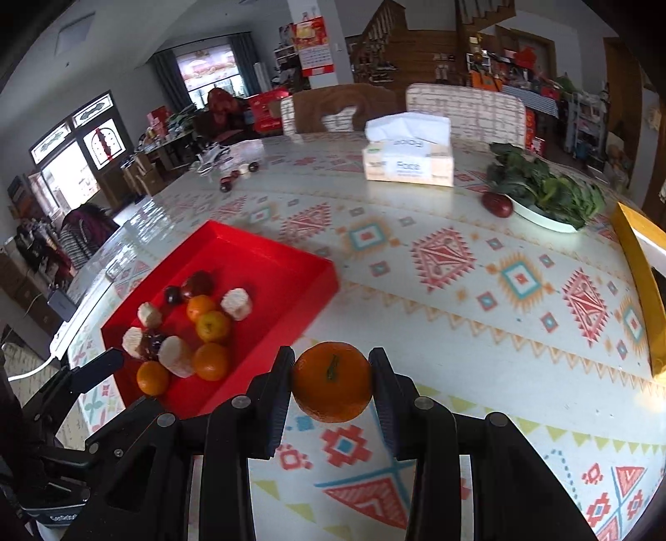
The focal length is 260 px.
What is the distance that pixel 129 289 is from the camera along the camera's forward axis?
13.81 inches

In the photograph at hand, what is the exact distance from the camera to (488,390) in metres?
0.156

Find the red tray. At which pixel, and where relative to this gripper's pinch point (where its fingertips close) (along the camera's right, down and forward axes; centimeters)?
(266, 266), offset (-7.5, -6.1, 16.6)

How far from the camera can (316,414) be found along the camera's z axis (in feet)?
0.324

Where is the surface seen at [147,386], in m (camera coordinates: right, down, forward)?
(-0.174, 0.095, 0.185)

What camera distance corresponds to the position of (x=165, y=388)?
20.0 centimetres

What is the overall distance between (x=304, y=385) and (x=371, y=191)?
0.339 meters

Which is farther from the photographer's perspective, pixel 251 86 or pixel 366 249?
pixel 251 86

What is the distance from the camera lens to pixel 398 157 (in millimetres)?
336

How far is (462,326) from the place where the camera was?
0.650ft

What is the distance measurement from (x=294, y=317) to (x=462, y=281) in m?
0.164

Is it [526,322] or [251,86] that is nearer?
[526,322]

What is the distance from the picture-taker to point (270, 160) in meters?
0.581

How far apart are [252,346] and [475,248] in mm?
259

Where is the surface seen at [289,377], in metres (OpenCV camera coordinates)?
(-0.017, 0.038, 0.103)

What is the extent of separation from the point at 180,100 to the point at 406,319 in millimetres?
6293

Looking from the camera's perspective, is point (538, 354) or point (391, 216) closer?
point (538, 354)

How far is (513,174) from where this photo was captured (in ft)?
0.892
